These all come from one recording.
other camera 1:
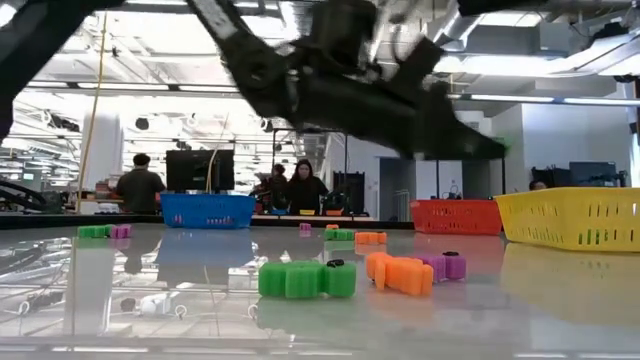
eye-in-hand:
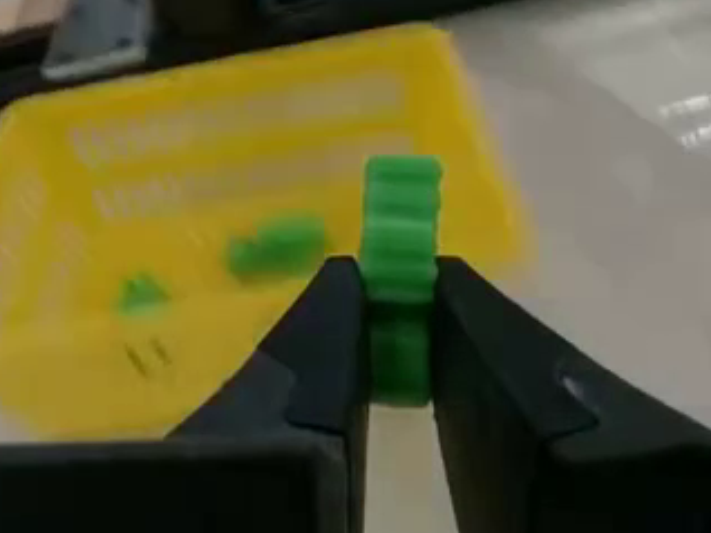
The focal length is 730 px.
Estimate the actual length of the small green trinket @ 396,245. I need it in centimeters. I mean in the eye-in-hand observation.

3.4 centimeters

